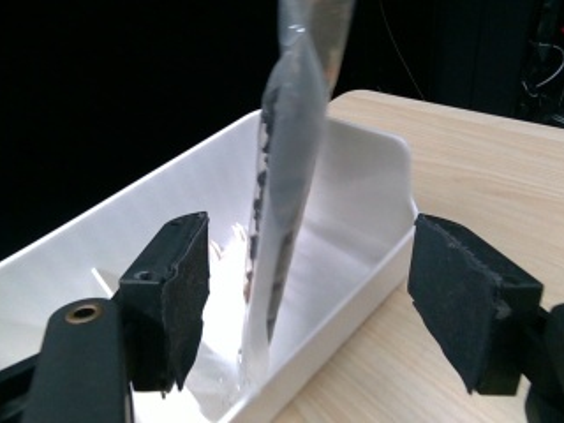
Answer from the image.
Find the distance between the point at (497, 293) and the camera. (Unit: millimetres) 68 mm
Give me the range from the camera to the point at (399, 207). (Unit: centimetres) 24.4 cm
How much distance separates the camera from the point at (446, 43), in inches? 46.5 in
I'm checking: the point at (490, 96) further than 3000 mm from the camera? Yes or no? no
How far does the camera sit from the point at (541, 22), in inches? 51.0 in
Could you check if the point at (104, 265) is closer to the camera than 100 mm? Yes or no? no
